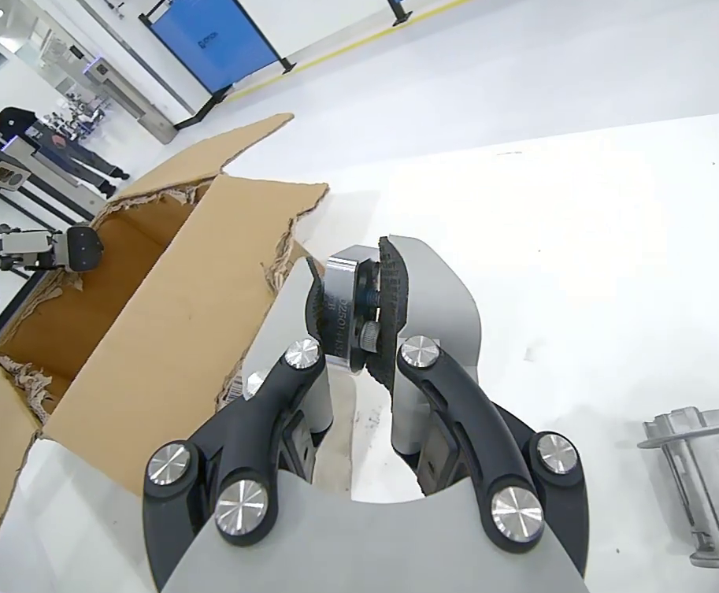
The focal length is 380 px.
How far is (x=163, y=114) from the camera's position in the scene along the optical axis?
4365 mm

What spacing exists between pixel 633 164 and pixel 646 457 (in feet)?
0.75

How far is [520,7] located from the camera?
182.6 centimetres

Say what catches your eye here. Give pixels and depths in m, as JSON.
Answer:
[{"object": "small silver metal disc", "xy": [342, 321], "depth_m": 0.116}]

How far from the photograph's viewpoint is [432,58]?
208.6cm

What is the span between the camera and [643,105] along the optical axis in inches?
42.74

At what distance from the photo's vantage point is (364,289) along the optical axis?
0.12 meters

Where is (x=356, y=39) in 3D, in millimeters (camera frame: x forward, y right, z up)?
(2990, -68, 2170)

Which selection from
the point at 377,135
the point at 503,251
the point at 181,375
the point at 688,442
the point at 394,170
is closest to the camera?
the point at 688,442

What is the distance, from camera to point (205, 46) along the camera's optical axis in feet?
12.49

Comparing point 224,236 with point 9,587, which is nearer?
point 224,236

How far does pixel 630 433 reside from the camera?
0.21 m

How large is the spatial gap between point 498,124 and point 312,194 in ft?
4.83

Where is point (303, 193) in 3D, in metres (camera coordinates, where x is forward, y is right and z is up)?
(0.285, -0.045, 0.077)

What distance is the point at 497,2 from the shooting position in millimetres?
1988

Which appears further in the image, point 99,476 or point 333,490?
point 99,476

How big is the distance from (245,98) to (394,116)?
2522mm

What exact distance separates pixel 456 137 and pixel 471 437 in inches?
67.72
